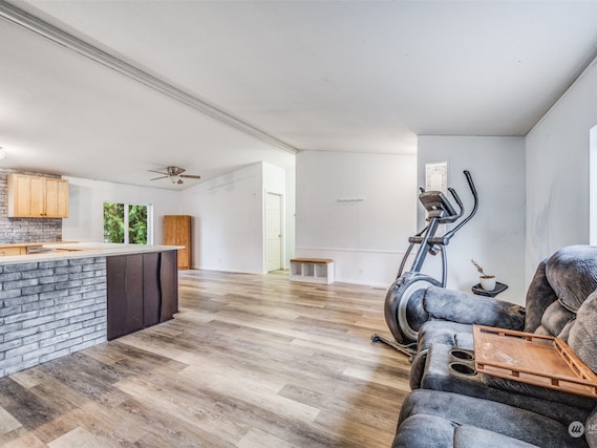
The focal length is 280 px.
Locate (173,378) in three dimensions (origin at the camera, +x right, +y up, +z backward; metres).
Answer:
(-0.93, -1.16, -2.17)

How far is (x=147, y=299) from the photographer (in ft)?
10.9

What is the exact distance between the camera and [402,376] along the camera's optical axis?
6.98 ft

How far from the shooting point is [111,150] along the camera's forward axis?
491 centimetres

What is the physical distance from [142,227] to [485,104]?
777 centimetres

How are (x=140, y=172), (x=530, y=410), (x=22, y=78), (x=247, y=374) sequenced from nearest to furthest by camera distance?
(x=530, y=410) < (x=247, y=374) < (x=22, y=78) < (x=140, y=172)

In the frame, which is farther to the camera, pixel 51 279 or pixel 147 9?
pixel 51 279

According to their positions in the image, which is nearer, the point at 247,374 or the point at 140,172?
the point at 247,374

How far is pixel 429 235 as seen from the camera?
3.02 meters

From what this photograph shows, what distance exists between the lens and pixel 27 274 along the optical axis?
2.43 metres

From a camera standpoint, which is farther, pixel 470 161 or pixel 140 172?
pixel 140 172

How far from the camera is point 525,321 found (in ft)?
5.73

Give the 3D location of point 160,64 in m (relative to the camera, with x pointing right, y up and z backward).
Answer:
(-1.24, 1.43, -2.61)

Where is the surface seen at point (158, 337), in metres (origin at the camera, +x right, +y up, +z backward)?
(-1.43, -1.17, -2.99)

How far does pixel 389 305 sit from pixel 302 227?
372cm

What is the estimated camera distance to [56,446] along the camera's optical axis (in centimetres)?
153

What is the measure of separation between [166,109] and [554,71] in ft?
12.8

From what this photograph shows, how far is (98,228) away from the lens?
21.9 feet

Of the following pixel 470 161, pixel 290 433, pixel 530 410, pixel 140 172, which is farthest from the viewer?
pixel 140 172

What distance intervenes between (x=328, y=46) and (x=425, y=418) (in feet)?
7.34

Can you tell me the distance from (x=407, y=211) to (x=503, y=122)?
7.39 ft

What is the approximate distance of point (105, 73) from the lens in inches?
109

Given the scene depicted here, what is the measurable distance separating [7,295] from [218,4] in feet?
8.75
